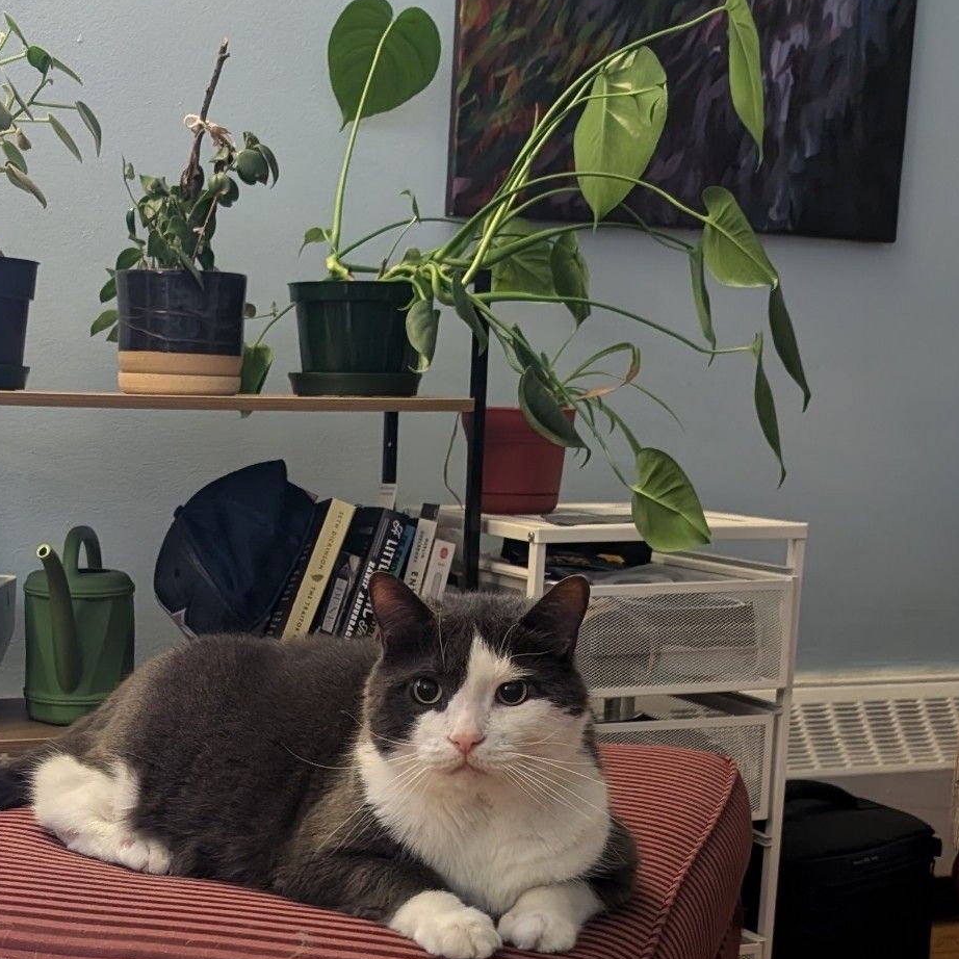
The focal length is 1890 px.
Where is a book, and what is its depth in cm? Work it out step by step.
Location: (319, 567)
Edge pixels: (294, 633), (346, 498)
Apparent span = sqrt((346 - 294)^2 + (633 - 498)^2) = 145 px
Physical span ≈ 15.5 cm
Depth = focal length * physical span / apparent span = 1890 * 15.5 / 145 = 202.0 cm
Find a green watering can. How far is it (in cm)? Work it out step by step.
Location: (76, 629)
Edge pixels: (68, 719), (88, 527)
Apparent span = sqrt((88 - 68)^2 + (719 - 527)^2) = 193 px
Physical span ≈ 20.3 cm
Depth = focal length * physical span / apparent span = 1890 * 20.3 / 193 = 198.8 cm
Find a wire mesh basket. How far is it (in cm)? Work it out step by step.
Location: (683, 631)
Edge pixels: (579, 638), (785, 625)
Apparent span = sqrt((785 - 579)^2 + (638 - 625)^2) = 206 px
Physical span ≈ 22.6 cm
Depth = focal length * physical span / apparent span = 1890 * 22.6 / 206 = 207.3 cm
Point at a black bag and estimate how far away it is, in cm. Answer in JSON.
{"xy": [850, 912], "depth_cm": 213.0}
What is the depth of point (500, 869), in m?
1.412
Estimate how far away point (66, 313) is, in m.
2.211
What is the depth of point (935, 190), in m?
2.550
